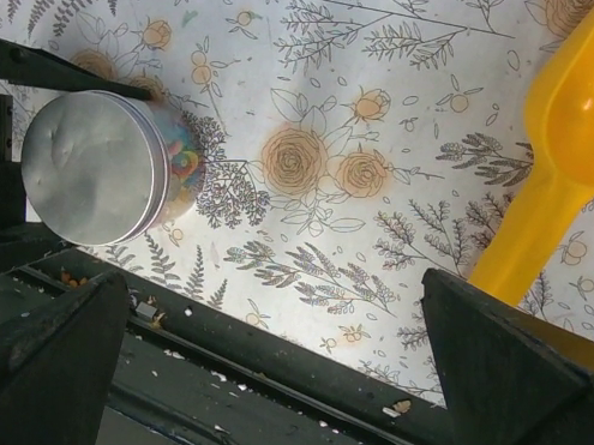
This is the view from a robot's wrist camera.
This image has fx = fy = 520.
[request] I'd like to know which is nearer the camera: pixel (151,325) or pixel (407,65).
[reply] Pixel (407,65)
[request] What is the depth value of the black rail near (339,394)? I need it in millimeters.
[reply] About 347 mm
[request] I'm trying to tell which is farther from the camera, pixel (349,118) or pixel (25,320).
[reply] Pixel (349,118)
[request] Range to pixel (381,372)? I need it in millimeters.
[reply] About 317 mm
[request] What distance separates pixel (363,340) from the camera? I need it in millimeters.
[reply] About 317 mm
